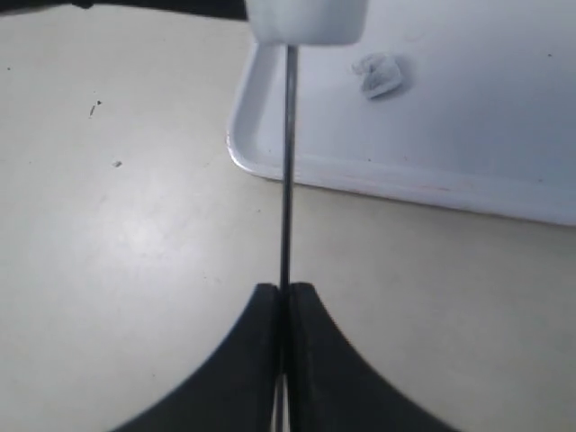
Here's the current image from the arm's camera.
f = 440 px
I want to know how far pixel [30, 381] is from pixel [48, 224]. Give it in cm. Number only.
10.8
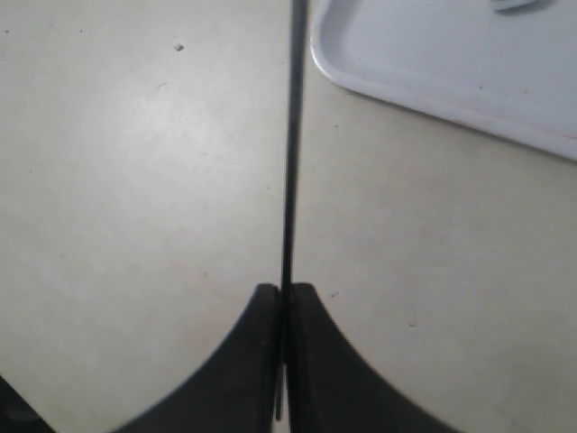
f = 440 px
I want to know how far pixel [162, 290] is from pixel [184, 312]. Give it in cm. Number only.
2.1
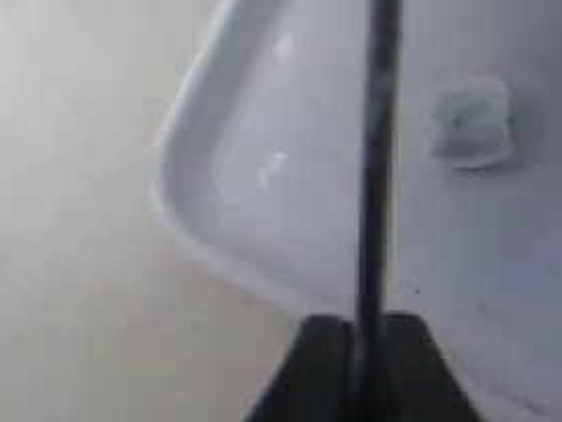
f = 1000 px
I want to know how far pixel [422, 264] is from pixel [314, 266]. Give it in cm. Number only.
3.3
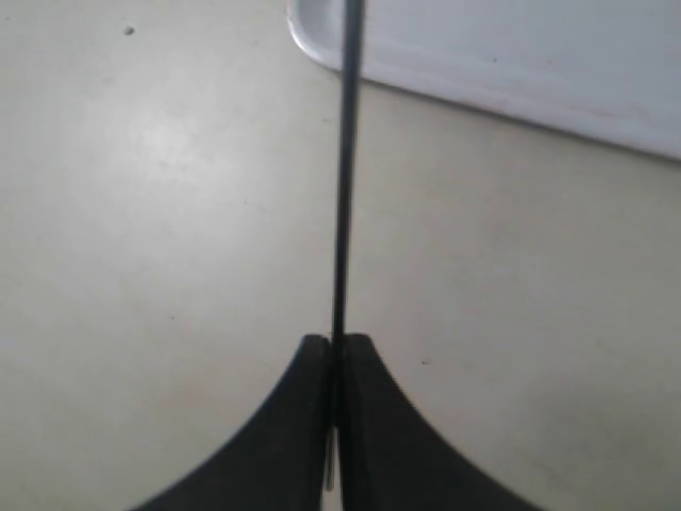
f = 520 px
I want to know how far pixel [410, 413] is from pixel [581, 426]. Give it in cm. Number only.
11.7
